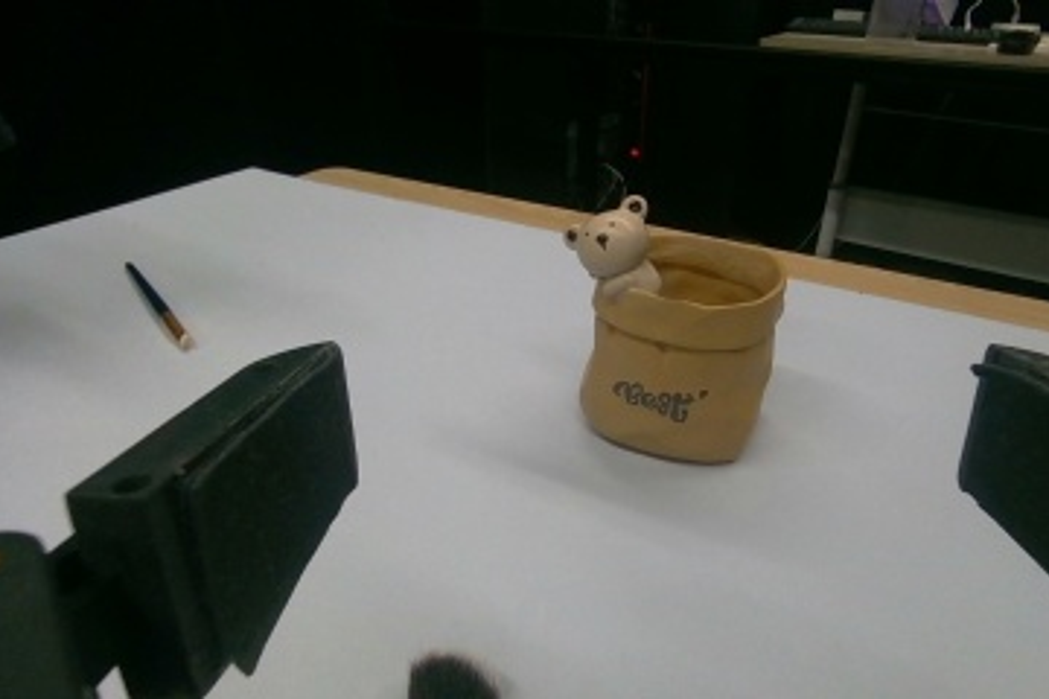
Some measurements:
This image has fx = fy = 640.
- i need the depth for the tan pouch-shaped holder
Reply in plain English.
- It's about 240 mm away.
- narrower than 100 mm, the tan pouch-shaped holder?
- yes
